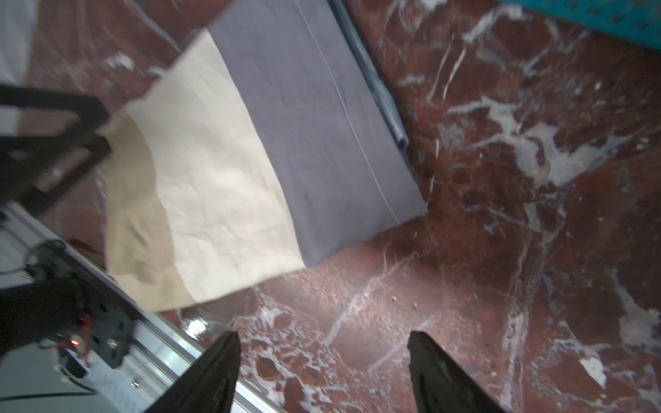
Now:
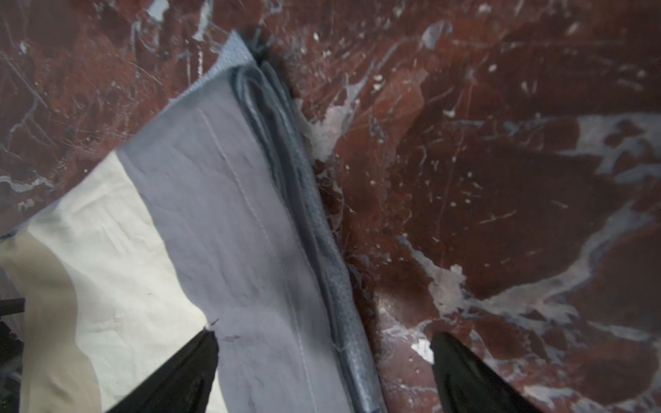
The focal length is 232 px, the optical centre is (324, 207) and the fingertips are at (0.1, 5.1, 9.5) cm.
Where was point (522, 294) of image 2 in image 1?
out of view
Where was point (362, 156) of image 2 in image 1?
[600, 194]
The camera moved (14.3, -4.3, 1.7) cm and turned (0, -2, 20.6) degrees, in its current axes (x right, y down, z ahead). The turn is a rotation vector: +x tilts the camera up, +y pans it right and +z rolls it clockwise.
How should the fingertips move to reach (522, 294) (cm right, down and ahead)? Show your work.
In image 1: out of view, so can't triangulate
Estimated depth ≈ 10.4 cm
Right of the camera ≈ 8.9 cm
Down from the camera ≈ 3.6 cm
From the fingertips = (right, down, depth) − fingertips = (8.9, 3.6, 10.4) − (0.1, 5.1, 9.5) = (8.8, -1.5, 0.9) cm
Between the fingers? no
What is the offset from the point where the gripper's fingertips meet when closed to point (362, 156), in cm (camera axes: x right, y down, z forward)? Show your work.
In image 1: (600, 194)
Lens distortion: small
Without the rotation = (600, 194) rotated by (0, 2, -20.6) degrees = (597, 92)
Parallax in x = 597 − 362 = 235 px
Pixels from centre = 597 − 324 = 273 px
Depth = (focal length × move right − pixels from centre × move ahead) / parallax = (232 × 14.3 − 273 × 1.7) / 235 = (3317.6 − 464.1) / 235 = 2853.5 / 235 = 12.1 cm
Right of the camera ≈ 2.0 cm
Down from the camera ≈ -2.5 cm
From the fingertips = (right, down, depth) − fingertips = (2.0, -2.5, 12.1) − (0.1, 5.1, 9.5) = (1.9, -7.6, 2.6) cm
Between the fingers? no
